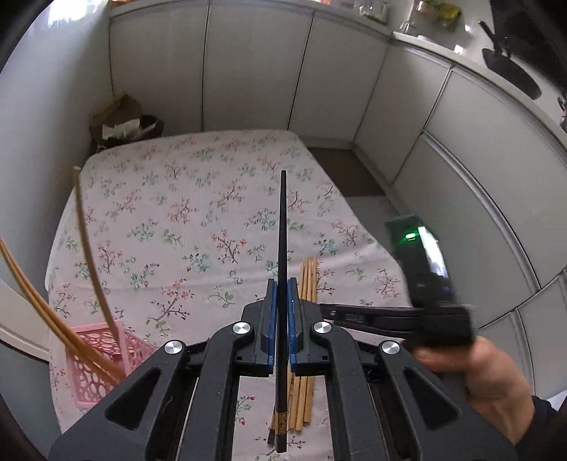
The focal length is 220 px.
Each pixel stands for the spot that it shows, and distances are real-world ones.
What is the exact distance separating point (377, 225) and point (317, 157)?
0.469 m

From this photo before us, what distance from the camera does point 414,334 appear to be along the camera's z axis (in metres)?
0.124

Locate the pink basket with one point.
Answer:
(81, 384)

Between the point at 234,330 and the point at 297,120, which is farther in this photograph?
the point at 297,120

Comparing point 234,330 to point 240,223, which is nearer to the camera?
point 234,330

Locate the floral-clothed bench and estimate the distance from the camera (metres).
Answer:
[170, 220], 0.324 metres

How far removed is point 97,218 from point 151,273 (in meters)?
0.173

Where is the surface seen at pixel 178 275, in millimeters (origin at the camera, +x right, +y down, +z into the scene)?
(-146, 58, 273)

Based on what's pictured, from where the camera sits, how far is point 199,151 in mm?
438

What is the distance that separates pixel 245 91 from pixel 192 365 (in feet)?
3.131

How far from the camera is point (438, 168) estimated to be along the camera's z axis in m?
0.640

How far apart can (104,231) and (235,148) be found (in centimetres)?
32.7

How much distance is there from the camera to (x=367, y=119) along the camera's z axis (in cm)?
97.4

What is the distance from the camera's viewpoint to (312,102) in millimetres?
882

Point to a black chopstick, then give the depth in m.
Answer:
(282, 248), 0.135 m

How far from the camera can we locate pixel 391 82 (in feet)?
2.425

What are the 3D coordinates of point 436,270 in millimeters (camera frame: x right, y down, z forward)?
(113, 28, 132)

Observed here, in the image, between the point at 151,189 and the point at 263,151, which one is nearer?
the point at 151,189

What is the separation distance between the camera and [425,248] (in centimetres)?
14.2

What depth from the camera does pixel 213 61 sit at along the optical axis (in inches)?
24.30
